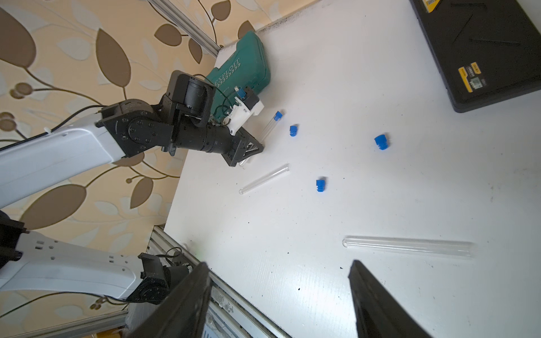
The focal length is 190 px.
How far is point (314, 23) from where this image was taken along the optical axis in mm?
499

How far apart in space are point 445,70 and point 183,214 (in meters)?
0.705

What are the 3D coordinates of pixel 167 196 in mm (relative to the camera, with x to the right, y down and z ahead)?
(-430, 115, 760)

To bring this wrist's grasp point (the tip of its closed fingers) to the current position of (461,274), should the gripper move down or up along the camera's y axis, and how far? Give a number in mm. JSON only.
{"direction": "down", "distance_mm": 71}

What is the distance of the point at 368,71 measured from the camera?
1.211 ft

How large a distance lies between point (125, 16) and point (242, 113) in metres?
0.561

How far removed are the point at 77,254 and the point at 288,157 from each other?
1.436 ft

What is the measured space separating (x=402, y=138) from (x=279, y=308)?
34.8cm

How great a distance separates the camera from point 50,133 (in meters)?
0.265

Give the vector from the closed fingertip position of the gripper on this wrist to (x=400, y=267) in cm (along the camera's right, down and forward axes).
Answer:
(17.3, 8.1, 16.6)

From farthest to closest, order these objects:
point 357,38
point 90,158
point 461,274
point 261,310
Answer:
1. point 357,38
2. point 261,310
3. point 90,158
4. point 461,274

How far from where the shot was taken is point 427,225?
0.256m

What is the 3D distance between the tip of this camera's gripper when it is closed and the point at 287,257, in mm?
293

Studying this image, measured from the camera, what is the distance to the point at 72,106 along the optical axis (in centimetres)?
53.7

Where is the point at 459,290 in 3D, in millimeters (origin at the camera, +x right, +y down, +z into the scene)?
(219, 138, 224)

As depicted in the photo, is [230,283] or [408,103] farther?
[230,283]

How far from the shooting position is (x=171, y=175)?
2.488 ft

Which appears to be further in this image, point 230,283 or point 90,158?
point 230,283

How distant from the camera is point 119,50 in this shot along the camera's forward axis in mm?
599

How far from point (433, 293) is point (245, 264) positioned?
32.4 cm

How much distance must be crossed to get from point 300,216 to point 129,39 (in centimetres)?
74.5

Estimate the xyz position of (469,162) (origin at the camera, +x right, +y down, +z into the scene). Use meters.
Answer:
(0.256, -0.003, 0.248)

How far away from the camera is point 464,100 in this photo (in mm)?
251

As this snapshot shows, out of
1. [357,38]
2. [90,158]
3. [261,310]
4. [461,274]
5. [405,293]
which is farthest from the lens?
[357,38]

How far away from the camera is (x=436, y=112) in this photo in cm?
28.5

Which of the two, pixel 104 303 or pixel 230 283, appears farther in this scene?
pixel 104 303

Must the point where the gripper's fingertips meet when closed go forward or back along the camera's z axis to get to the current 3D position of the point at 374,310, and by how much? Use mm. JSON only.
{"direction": "back", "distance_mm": 24}
